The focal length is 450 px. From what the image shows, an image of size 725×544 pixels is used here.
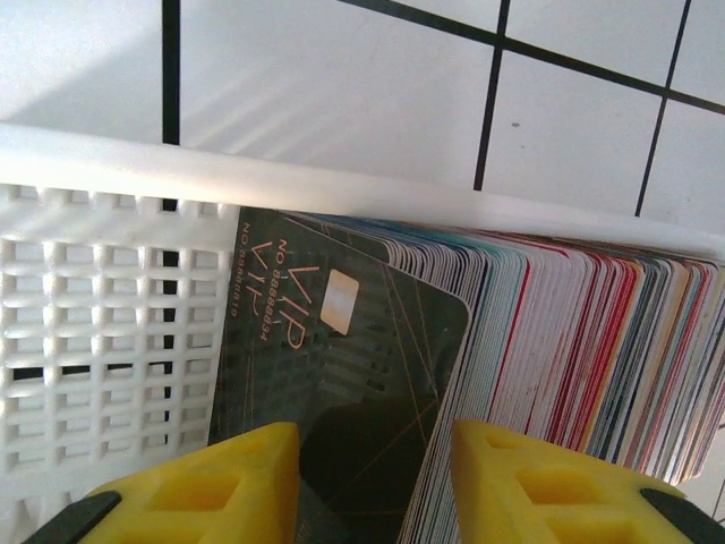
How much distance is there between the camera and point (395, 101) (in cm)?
13.3

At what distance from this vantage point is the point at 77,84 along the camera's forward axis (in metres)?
0.10

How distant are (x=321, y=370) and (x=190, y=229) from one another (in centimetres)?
5.2

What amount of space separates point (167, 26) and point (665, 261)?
0.475 feet

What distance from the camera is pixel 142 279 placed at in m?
0.11

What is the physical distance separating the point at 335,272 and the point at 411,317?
0.02m

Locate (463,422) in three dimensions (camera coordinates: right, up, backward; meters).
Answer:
(0.019, -0.028, -0.085)

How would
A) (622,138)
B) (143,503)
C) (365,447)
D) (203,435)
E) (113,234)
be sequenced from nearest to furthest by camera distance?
(143,503) < (365,447) < (113,234) < (203,435) < (622,138)

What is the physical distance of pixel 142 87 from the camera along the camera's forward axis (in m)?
0.10

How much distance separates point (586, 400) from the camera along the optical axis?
0.12 meters

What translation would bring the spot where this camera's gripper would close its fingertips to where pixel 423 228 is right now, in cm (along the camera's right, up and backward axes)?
(1.1, 4.5, -0.6)

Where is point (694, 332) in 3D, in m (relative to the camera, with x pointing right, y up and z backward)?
(0.106, -0.018, -0.141)

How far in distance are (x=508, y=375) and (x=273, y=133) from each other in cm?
8.4

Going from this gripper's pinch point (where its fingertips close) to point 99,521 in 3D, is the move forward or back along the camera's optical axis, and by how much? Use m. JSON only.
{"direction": "back", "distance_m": 0.036}

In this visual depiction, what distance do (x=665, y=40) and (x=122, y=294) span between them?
0.22m

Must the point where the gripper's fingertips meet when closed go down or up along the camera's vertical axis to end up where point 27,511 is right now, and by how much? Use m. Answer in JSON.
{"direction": "down", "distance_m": 0.026}

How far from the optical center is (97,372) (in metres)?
0.11

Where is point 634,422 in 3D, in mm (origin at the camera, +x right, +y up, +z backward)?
(84, -45, -137)

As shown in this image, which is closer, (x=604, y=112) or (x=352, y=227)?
(x=352, y=227)

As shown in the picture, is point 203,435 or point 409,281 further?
point 203,435

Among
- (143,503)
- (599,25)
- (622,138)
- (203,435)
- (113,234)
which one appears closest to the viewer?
(143,503)

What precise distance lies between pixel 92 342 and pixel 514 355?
3.97 inches

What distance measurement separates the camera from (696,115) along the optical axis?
0.682ft

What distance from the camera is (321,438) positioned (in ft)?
0.29

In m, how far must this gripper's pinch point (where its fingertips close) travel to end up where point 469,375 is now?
0.03

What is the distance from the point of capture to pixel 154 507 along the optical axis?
0.202 feet

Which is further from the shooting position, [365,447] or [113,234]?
[113,234]
